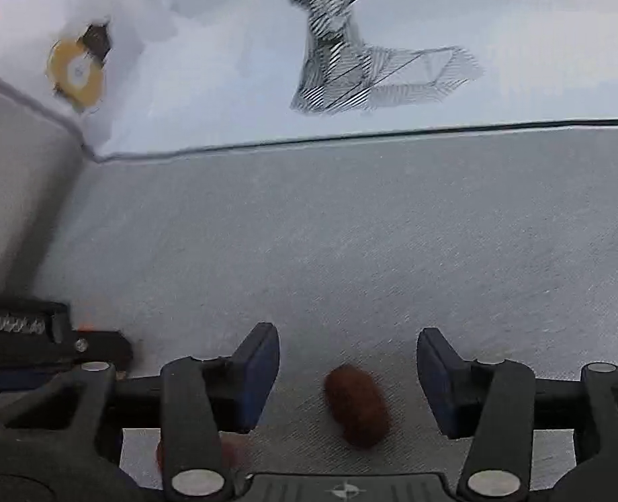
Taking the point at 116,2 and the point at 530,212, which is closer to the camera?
the point at 530,212

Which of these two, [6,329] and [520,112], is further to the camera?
[520,112]

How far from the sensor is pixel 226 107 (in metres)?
0.353

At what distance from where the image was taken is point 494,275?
0.667ft

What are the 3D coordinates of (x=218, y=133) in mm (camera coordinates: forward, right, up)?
(339, -63, 81)

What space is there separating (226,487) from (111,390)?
0.124 ft

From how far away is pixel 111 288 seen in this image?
28.2cm

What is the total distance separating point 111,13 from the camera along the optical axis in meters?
0.364

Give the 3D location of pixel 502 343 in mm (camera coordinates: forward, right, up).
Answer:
(184, 75, -37)

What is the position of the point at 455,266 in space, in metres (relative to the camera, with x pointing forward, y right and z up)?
(0.213, 0.064, -0.007)

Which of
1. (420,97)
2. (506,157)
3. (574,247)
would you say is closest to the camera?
(574,247)

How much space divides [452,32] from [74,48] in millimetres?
278

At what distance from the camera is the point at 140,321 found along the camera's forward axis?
0.843ft

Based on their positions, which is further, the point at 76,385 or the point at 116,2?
the point at 116,2

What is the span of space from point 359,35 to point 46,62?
0.753 ft

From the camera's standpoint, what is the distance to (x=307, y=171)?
28.5 centimetres

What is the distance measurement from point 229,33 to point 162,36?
0.071m

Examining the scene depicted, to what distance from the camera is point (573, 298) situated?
18.2cm

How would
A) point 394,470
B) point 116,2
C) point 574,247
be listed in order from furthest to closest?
point 116,2, point 574,247, point 394,470

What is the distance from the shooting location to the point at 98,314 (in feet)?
0.891

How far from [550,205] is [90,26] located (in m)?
0.352

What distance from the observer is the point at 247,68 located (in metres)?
0.368
